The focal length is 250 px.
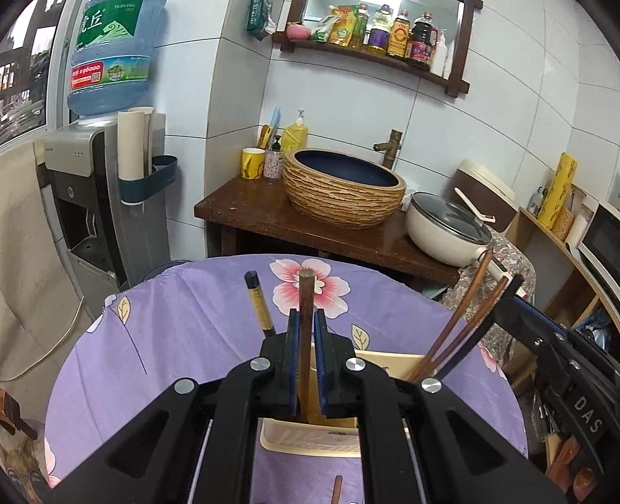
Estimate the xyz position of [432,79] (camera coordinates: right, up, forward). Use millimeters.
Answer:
(459, 639, 669)

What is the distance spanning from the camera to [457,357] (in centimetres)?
15.4

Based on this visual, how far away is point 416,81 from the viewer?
28.53 inches

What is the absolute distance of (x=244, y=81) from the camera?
0.66 meters

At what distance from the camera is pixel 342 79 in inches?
30.67

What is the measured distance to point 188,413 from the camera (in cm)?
5.2

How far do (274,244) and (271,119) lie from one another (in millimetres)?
544

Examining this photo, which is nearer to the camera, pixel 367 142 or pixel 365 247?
pixel 365 247

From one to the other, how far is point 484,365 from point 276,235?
0.57 meters

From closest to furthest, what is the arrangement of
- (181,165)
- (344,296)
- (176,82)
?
(344,296)
(176,82)
(181,165)

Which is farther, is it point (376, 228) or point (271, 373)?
point (376, 228)

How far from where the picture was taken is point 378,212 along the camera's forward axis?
64.2 centimetres

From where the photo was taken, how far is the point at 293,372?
0.08 metres

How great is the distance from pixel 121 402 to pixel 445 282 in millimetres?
768

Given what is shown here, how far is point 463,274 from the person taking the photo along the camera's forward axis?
0.63m

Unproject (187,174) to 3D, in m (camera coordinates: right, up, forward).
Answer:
(-0.374, 0.237, 0.664)

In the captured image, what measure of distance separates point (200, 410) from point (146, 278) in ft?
2.76
